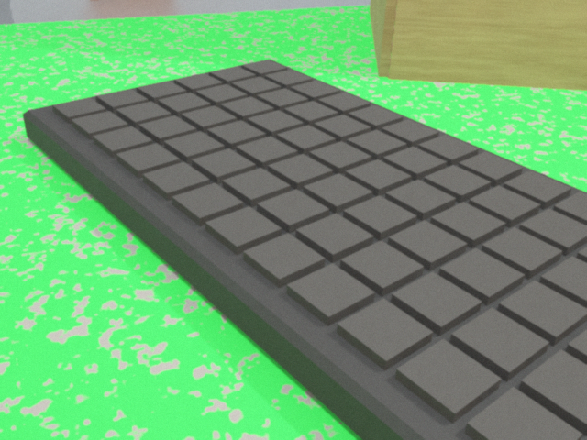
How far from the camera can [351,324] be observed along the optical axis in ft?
0.503

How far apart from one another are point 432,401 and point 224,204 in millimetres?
92

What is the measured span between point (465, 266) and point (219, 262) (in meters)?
0.067

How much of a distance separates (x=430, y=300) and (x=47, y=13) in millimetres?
3373

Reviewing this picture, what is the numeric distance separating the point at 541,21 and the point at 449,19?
0.155 ft

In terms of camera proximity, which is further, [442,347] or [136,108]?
[136,108]

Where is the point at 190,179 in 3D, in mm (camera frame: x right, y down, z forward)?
(-34, -13, 213)

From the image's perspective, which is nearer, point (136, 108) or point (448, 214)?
point (448, 214)

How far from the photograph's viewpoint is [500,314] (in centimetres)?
15.8

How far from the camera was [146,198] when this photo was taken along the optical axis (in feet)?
0.679

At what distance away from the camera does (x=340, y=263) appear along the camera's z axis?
6.97 inches

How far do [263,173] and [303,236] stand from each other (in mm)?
40

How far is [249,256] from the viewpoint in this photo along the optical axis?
0.578ft

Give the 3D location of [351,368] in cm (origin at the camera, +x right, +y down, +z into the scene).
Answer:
(1.3, 3.3, 14.5)

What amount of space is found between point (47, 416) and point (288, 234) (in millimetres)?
79

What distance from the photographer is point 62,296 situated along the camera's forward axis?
0.608 feet

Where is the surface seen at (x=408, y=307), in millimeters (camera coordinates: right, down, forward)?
(29, 22, 161)

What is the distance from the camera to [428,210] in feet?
0.660

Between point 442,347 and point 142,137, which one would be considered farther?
point 142,137

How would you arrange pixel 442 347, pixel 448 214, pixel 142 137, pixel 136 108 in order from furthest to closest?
pixel 136 108, pixel 142 137, pixel 448 214, pixel 442 347

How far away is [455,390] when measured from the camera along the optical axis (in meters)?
0.136

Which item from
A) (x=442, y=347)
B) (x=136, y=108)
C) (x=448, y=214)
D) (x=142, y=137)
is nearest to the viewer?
(x=442, y=347)

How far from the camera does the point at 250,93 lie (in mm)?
285
